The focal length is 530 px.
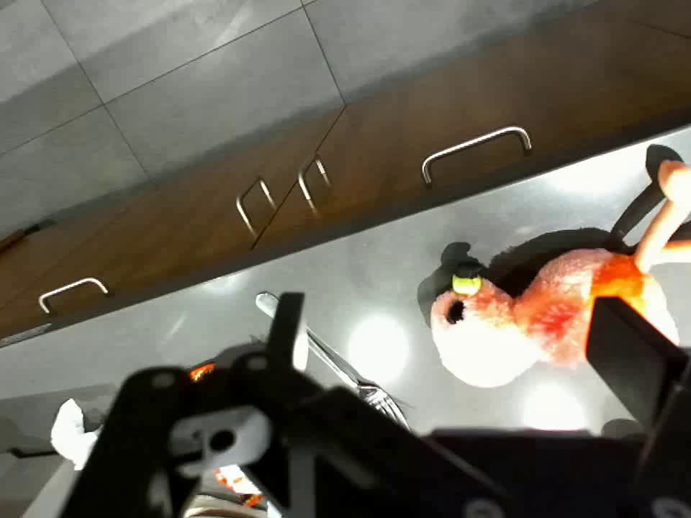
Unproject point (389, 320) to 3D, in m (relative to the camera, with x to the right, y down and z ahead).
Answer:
(0.042, 0.058, 0.496)

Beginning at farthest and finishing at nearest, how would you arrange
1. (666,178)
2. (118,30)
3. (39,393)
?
(118,30)
(39,393)
(666,178)

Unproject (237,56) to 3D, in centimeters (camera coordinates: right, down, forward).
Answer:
(-27.4, -51.4, 134.3)

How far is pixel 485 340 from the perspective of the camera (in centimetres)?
42.0

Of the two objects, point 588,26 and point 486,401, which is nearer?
point 486,401

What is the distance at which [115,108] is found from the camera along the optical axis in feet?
4.85

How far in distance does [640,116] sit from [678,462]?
46.4 cm

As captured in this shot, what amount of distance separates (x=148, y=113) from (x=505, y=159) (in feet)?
4.00

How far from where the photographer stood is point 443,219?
43.2 cm

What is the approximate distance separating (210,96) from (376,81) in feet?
1.47

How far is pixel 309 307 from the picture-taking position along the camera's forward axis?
505mm

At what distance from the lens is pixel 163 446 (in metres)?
0.09

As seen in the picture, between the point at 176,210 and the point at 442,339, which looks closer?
the point at 442,339

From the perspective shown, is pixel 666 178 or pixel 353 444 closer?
pixel 353 444

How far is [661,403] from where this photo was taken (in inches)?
4.89

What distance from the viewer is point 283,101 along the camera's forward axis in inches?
54.18

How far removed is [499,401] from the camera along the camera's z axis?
1.735 ft

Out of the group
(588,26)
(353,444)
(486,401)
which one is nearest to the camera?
(353,444)

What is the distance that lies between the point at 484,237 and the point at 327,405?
0.36 m

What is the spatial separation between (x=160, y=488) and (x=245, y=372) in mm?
33

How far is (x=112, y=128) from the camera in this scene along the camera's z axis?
4.951 feet

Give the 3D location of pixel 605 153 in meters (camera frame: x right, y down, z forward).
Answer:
(0.189, -0.077, 0.382)

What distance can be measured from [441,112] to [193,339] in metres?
0.49
